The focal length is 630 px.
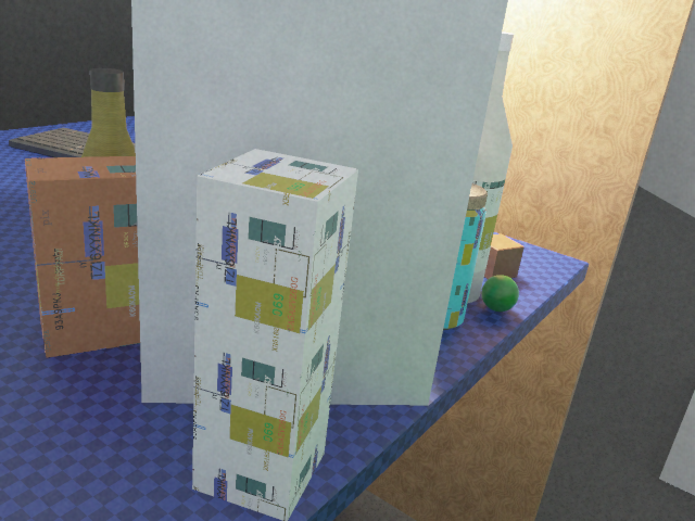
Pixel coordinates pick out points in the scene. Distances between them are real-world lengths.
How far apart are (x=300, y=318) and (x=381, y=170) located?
0.496ft

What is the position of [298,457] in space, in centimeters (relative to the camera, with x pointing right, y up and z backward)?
(-3.2, -12.8, -41.1)

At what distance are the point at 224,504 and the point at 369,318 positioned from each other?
0.18 meters

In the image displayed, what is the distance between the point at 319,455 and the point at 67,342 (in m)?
0.26

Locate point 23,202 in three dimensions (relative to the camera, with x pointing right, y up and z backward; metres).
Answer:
(-0.454, 0.081, -0.885)

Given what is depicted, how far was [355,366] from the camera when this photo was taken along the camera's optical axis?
0.53m

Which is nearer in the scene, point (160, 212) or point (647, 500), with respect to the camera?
point (160, 212)

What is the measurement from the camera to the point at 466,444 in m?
1.28

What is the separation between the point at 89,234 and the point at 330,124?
235mm

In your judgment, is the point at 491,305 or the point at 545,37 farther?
the point at 545,37

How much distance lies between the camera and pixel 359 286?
0.50 meters

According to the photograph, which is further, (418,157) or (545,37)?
(545,37)

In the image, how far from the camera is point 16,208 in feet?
2.83

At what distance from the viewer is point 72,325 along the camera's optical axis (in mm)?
557

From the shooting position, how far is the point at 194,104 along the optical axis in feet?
1.40

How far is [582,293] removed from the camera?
1053 mm

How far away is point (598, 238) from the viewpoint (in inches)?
39.86
